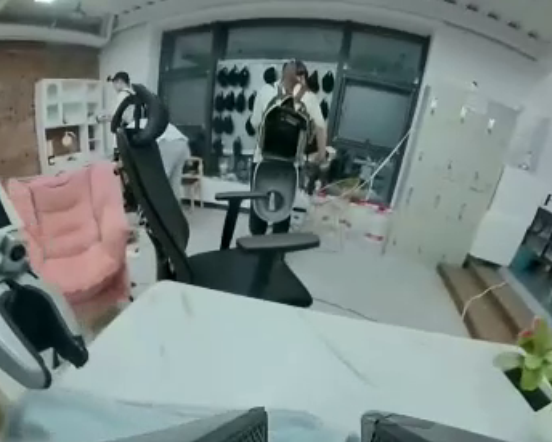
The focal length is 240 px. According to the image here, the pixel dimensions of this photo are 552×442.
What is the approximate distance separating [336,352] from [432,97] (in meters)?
2.548

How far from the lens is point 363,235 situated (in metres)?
2.559

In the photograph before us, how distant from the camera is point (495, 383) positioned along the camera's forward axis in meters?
0.207

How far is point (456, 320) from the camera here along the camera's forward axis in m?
1.474

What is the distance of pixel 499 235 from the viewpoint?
192.9cm

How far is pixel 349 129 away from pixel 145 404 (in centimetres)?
326.1

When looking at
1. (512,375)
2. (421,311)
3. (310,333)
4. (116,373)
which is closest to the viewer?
(512,375)

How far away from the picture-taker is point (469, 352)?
26.8 centimetres

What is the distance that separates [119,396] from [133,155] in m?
0.526

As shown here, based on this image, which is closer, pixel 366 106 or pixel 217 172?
pixel 366 106

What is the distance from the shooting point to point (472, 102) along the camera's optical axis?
183.7 cm

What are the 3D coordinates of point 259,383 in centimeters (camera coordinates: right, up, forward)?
(-2.4, -17.4, 22.7)

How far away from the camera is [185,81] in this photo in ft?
11.452

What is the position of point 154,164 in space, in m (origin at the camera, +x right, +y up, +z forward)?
(-0.370, 0.183, 0.751)

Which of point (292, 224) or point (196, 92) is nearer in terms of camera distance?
point (292, 224)

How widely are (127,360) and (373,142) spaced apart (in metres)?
3.207

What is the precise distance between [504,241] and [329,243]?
1923 mm

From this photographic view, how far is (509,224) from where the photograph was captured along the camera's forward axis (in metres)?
1.870

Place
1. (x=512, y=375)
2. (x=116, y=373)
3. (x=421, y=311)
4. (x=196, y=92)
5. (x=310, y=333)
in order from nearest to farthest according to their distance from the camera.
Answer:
(x=512, y=375)
(x=116, y=373)
(x=310, y=333)
(x=421, y=311)
(x=196, y=92)

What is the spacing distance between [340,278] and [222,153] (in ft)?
8.350

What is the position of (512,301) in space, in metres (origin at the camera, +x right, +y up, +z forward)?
(2.021, -0.550, 1.422)

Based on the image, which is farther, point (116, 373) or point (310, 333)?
point (310, 333)

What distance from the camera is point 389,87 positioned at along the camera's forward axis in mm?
2716
